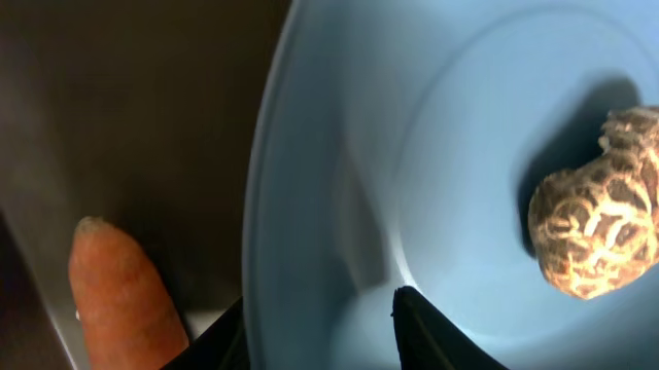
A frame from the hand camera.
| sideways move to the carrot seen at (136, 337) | Left by 4.4 cm |
